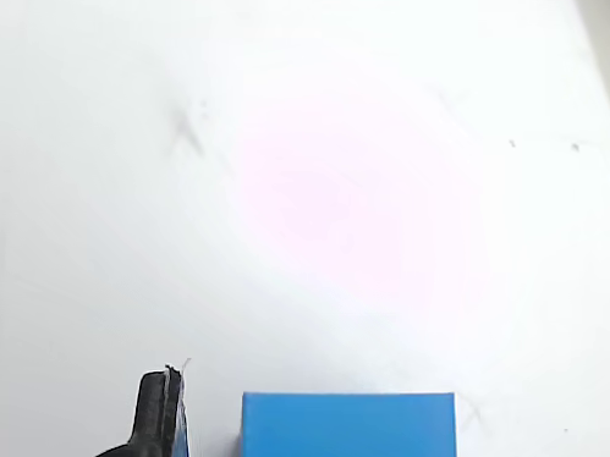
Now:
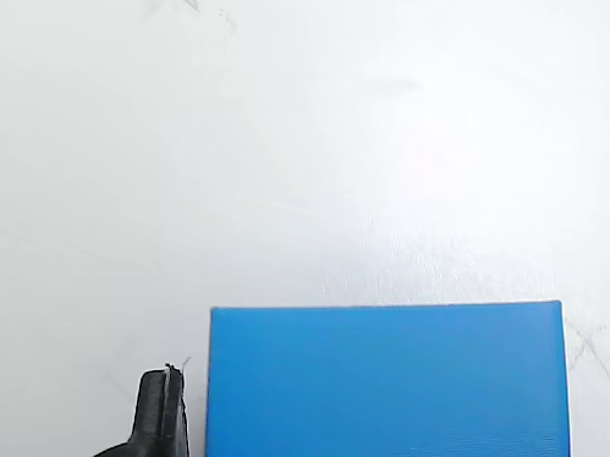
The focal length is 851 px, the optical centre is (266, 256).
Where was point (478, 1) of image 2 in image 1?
[409, 166]
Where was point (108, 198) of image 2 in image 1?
[136, 310]
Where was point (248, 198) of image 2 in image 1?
[237, 316]
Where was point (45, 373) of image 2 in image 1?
[93, 434]
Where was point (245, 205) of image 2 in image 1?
[234, 321]
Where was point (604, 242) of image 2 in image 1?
[487, 353]
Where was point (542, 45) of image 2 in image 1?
[454, 203]
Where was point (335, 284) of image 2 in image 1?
[296, 379]
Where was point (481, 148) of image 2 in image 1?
[402, 284]
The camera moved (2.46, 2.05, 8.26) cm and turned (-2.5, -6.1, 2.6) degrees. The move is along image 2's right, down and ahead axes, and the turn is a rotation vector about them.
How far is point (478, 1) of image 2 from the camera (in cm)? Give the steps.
In image 1: (409, 166)
Lens distortion: too large to triangulate
Estimated depth ≈ 21.6 cm
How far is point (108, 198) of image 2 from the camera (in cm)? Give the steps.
In image 1: (136, 310)
Lens distortion: small
Without the rotation = (136, 310) rotated by (2.5, 6.1, -2.6) degrees = (229, 276)
Parallax in x = 229 − 108 = 121 px
Pixels from centre = 229 − 266 = -37 px
Depth = (focal length × move right − pixels from centre × move ahead) / parallax = (851 × 2.46 − (-37) × 8.26) / 121 = (2093.46 − (-305.62)) / 121 = 2399.08 / 121 = 19.8 cm
